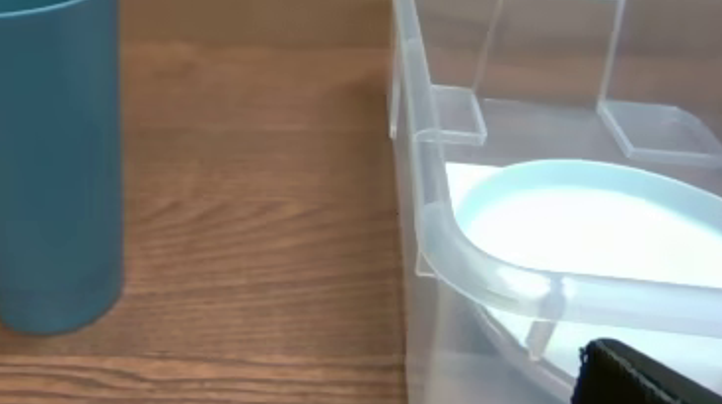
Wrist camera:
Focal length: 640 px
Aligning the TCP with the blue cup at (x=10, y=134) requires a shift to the left.
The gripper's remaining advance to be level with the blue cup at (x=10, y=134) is 0.14 m.
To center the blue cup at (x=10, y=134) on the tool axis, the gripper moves 0.10 m to the left and 0.03 m down.
